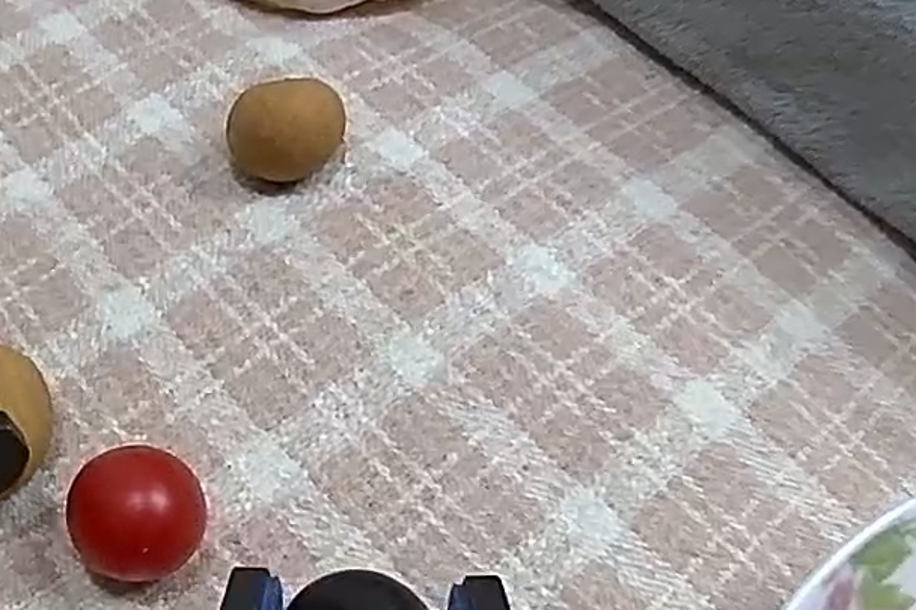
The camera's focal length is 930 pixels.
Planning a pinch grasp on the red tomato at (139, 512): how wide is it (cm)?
Approx. 2.5 cm

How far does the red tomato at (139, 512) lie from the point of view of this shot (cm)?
Approx. 15.3 cm

